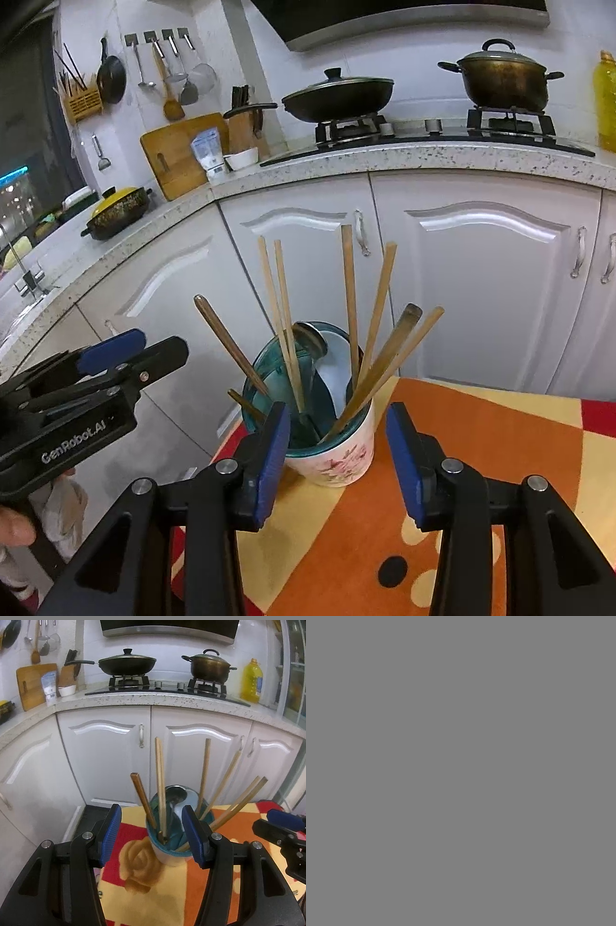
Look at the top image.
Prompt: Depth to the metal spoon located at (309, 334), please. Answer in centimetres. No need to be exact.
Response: 27 centimetres

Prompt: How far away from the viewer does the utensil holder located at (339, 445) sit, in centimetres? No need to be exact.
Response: 20 centimetres

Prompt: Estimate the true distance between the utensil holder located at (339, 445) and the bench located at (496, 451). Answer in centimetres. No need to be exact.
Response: 19 centimetres

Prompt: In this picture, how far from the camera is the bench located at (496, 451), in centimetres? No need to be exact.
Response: 24 centimetres

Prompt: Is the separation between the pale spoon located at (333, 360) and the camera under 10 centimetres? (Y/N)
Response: N

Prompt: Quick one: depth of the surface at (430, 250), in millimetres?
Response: 541 millimetres

